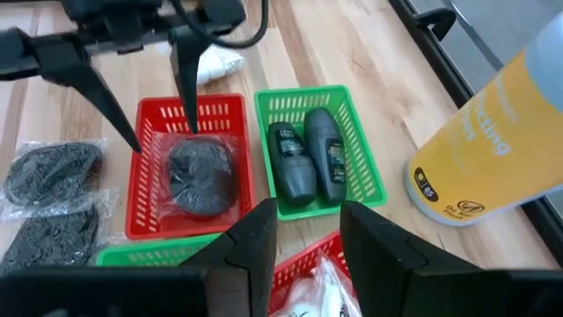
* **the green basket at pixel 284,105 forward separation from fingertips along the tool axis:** 25 cm
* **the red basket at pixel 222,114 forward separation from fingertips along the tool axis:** 24 cm
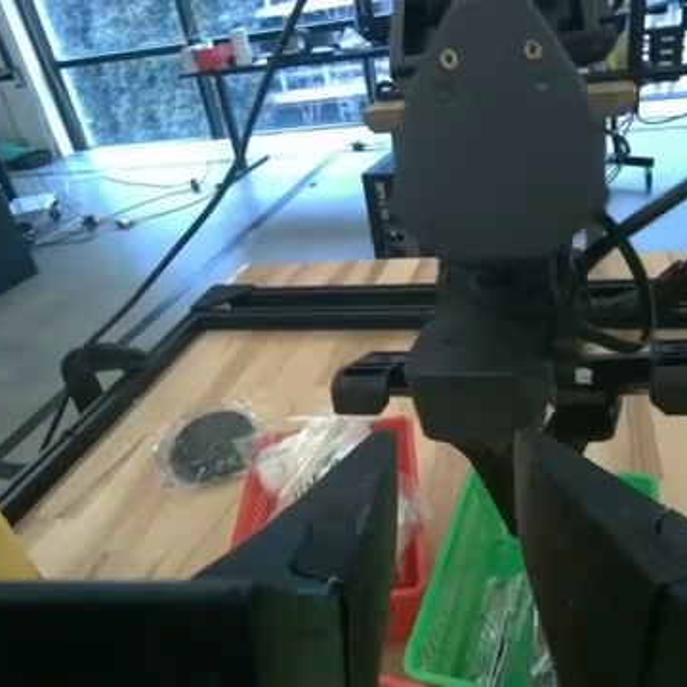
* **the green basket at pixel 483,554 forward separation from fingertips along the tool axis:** 23 cm
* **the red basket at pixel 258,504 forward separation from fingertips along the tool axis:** 25 cm
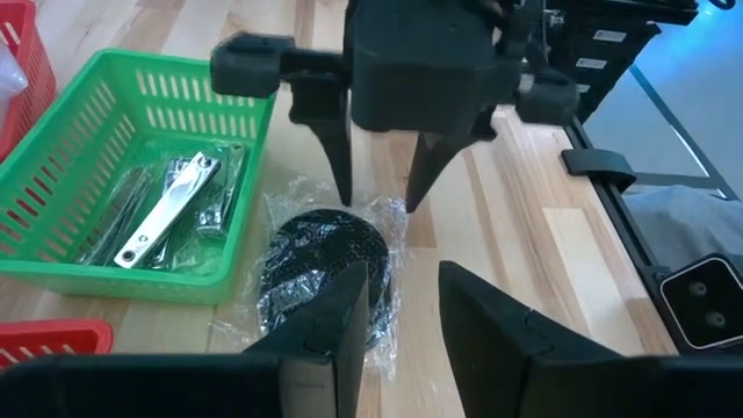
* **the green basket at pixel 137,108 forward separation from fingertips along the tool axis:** 17 cm
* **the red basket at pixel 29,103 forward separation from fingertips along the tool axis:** 13 cm
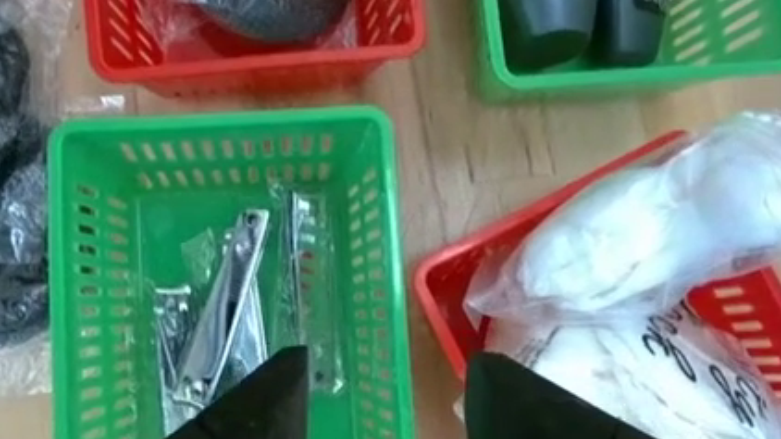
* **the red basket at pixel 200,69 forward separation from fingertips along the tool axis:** 11 cm
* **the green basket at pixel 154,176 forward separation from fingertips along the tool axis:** 13 cm
